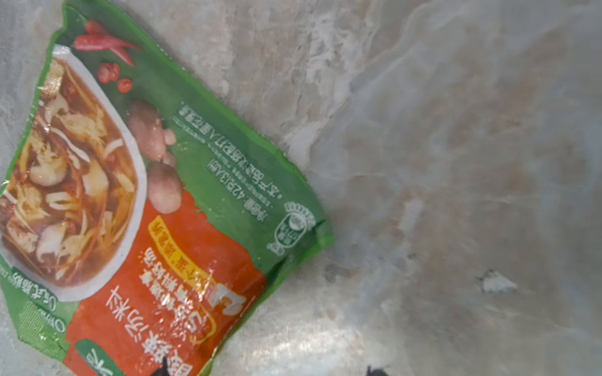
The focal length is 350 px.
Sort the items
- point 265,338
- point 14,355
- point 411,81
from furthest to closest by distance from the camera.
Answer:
point 14,355 → point 265,338 → point 411,81

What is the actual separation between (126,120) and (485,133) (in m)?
0.114

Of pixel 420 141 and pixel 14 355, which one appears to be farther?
pixel 14 355

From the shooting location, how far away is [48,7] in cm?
13.3

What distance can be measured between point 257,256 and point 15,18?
143mm

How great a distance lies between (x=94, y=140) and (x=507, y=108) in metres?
0.134

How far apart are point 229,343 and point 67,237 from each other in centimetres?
7.6

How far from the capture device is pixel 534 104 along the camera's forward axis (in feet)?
0.321

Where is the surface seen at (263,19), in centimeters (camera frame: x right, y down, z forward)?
(-1.3, -5.1, 11.2)

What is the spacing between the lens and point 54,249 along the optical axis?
5.18 inches

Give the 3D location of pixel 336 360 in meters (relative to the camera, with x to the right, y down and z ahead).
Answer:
(0.012, 0.056, 0.121)

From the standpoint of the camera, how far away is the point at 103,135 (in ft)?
0.396

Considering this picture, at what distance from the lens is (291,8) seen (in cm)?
11.0

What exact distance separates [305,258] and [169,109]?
67 mm

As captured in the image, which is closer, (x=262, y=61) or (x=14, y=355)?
(x=262, y=61)

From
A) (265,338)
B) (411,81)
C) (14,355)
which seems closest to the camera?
(411,81)

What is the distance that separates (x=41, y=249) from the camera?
0.134 metres

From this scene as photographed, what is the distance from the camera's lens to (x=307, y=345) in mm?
123

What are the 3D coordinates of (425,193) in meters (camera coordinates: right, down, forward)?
(0.036, 0.002, 0.107)

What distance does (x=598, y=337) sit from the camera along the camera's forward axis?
10.1 cm

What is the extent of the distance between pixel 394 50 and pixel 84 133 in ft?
0.366

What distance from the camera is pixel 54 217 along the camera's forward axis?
13.1cm
